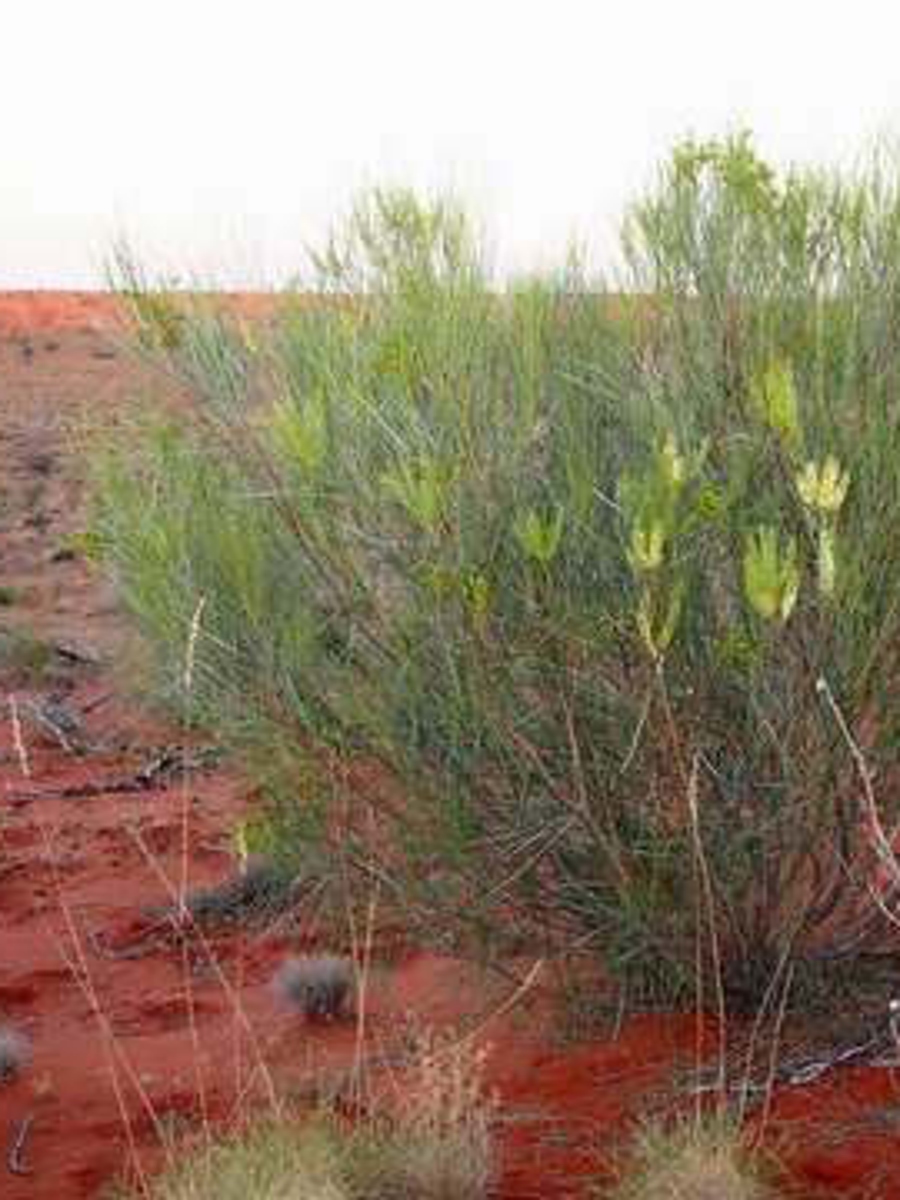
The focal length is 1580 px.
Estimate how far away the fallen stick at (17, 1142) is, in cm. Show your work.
Opposite edges: (26, 1116), (19, 1175)
Physical size ≈ 15.9 cm
Size in pixels = √((26 − 19)² + (1175 − 1116)²) = 59 px
Distance = focal length × physical size / size in pixels = 1580 × 15.9 / 59 = 425.8 cm
